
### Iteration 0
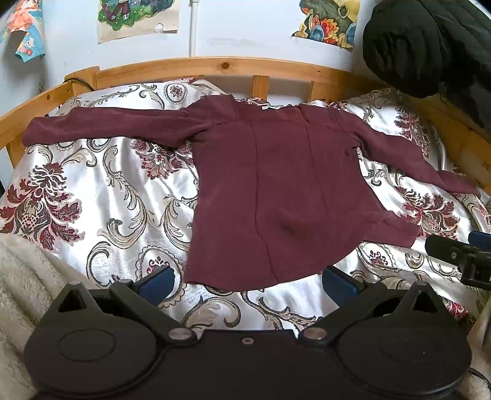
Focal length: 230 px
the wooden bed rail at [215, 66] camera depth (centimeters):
55.6
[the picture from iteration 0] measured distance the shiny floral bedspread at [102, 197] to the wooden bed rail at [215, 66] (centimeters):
48.2

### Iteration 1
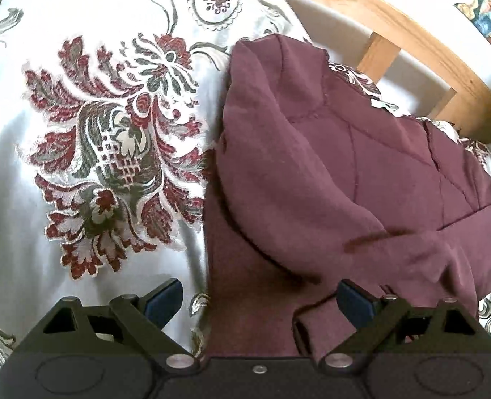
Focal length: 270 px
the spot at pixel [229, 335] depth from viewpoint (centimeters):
16.1
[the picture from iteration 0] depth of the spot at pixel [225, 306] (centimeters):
27.0
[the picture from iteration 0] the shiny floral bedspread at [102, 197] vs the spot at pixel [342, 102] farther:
spot at pixel [342, 102]

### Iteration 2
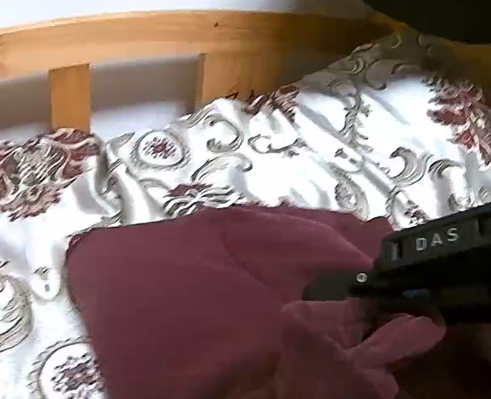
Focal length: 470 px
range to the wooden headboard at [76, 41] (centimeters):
49.4
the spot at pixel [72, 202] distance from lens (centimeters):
43.2
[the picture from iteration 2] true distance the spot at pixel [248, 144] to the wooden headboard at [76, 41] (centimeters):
23.7
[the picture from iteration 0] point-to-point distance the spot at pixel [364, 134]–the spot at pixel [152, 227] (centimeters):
52.7

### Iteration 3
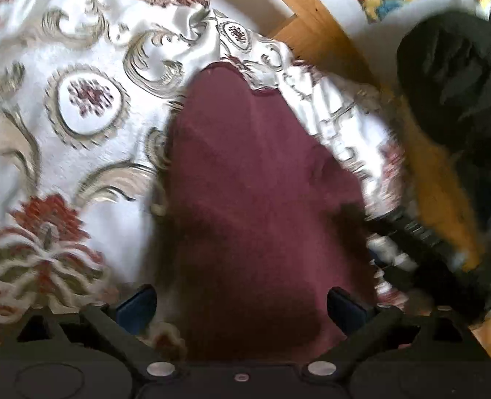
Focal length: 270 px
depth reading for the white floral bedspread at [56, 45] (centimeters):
15.1
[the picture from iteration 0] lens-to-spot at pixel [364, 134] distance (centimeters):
51.4
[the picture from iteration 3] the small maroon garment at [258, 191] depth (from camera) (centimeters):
19.3
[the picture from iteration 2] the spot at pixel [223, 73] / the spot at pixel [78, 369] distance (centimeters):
43.7
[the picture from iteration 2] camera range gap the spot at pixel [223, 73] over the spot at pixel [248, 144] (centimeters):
8.4
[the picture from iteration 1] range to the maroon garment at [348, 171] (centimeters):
26.2
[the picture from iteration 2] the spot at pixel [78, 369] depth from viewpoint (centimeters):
27.5
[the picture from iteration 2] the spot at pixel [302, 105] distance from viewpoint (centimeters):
56.0
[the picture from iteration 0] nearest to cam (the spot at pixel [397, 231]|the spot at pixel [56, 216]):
spot at pixel [56, 216]
